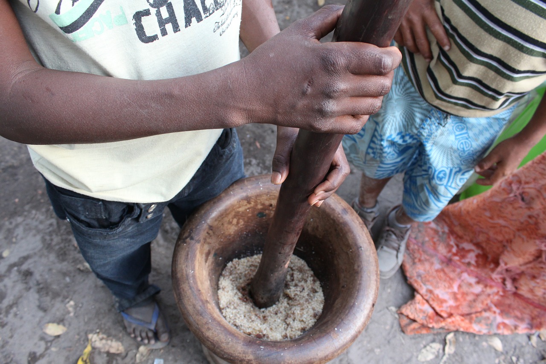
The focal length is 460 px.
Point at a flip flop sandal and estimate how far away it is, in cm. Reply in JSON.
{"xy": [149, 327], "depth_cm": 109.9}
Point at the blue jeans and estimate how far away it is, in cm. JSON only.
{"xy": [140, 222], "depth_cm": 81.2}
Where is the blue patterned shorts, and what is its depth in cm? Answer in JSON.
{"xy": [421, 147], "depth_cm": 102.6}
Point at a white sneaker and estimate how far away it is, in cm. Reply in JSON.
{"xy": [391, 248], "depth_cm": 129.4}
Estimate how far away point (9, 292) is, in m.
1.174
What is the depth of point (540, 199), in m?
1.129
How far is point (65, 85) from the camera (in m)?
0.558
